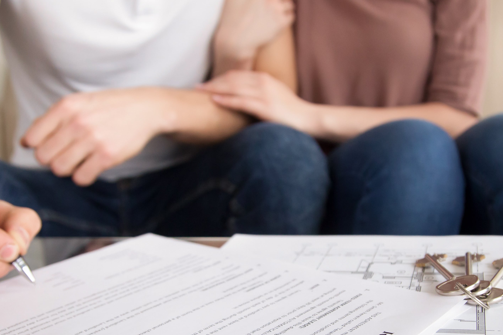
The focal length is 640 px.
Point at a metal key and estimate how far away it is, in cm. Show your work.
Pixel: (453, 280)
Edges: (425, 259), (474, 290)
Size in the image = sqrt((474 - 425)^2 + (290 - 259)^2) = 58 px
Physical size: about 3.9 cm
Distance from the camera = focal length * physical size / size in the image = 640 * 3.9 / 58 = 43.0 cm
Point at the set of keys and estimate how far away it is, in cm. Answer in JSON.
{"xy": [471, 281], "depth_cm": 43.6}
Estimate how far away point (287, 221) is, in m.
0.73
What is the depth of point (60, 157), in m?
0.73
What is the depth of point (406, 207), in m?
0.68
